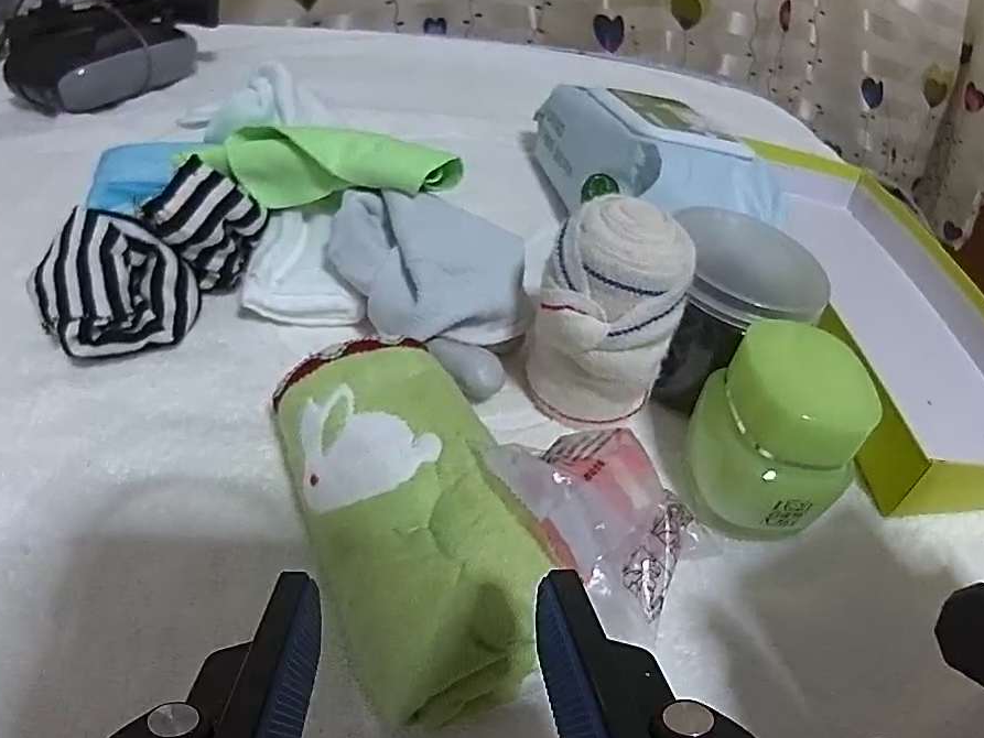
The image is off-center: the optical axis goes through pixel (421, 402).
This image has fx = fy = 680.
Report the vector from the camera to the white rabbit as three numbers in inches, with axes x right, y up, z backward.
Answer:
(-0.6, -0.4, -7.2)
